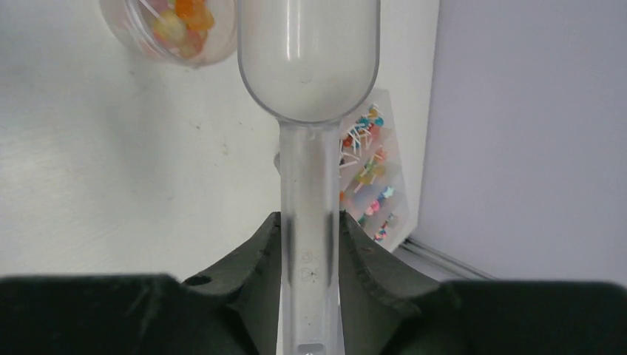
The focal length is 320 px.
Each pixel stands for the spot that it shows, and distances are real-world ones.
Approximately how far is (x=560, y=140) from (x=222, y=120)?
20.07 inches

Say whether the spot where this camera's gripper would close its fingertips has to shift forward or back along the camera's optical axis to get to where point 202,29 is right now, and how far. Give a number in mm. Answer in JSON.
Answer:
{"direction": "forward", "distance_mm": 112}

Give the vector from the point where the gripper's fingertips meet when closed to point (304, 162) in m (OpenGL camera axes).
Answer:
(-0.003, 0.025, 0.022)

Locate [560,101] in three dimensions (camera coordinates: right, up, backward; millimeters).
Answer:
(372, 119, -478)

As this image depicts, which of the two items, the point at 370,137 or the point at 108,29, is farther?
the point at 370,137

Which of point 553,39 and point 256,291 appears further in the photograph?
point 553,39

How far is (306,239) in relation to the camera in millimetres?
128

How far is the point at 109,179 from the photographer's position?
0.265 metres

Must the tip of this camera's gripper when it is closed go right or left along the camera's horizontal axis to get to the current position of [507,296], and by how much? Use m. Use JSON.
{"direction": "right", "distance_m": 0.021}

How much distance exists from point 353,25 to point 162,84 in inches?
8.50

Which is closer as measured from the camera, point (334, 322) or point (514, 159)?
point (334, 322)

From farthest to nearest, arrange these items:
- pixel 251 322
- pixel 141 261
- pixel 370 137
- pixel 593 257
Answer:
pixel 593 257 > pixel 370 137 > pixel 141 261 > pixel 251 322

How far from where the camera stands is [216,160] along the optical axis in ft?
1.093

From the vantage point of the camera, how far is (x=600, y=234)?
50.7cm

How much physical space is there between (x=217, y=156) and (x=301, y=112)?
233 millimetres

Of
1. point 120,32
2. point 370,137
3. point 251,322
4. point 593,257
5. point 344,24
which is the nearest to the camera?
point 251,322

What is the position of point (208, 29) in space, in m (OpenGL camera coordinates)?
(-0.089, 0.127, -0.267)

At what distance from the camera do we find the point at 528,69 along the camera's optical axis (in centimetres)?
49.1

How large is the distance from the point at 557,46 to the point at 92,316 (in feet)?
1.969

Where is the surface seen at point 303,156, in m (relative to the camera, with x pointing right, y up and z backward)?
(-0.004, 0.010, -0.127)

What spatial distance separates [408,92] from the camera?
0.568 meters

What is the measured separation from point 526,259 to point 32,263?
0.734 meters

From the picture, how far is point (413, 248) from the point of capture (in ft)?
2.614

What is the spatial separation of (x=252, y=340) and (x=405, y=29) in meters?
0.540

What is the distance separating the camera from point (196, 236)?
34.4 cm

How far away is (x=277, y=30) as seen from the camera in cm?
11.3

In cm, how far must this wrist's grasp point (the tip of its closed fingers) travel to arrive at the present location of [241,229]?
25.7
